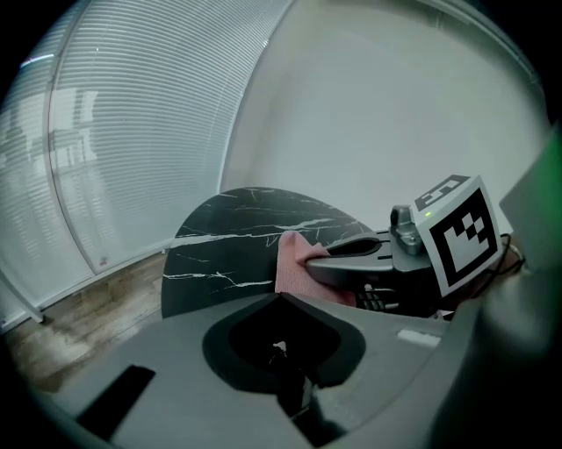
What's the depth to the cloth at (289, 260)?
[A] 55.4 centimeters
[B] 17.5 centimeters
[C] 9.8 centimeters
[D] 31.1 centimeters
[B] 17.5 centimeters
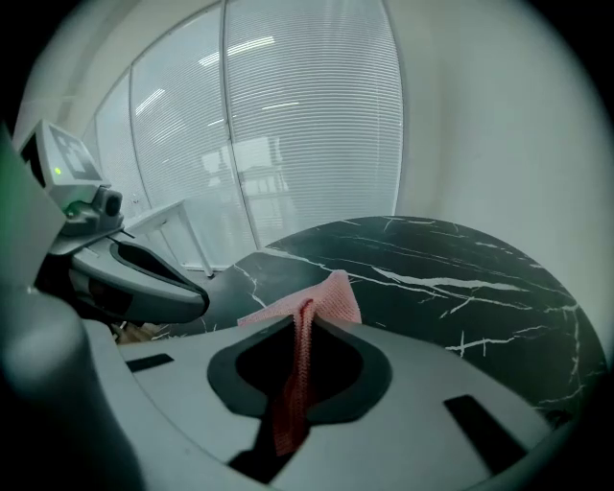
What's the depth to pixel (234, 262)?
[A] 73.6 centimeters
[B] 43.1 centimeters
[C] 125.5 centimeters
[C] 125.5 centimeters
